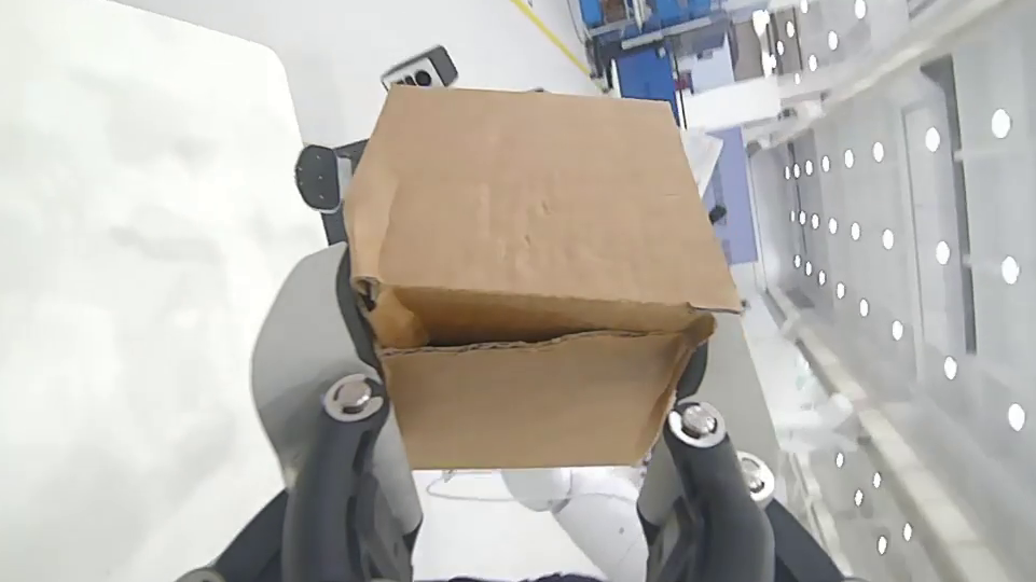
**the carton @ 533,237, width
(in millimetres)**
74 mm

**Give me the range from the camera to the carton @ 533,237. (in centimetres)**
10.5 cm

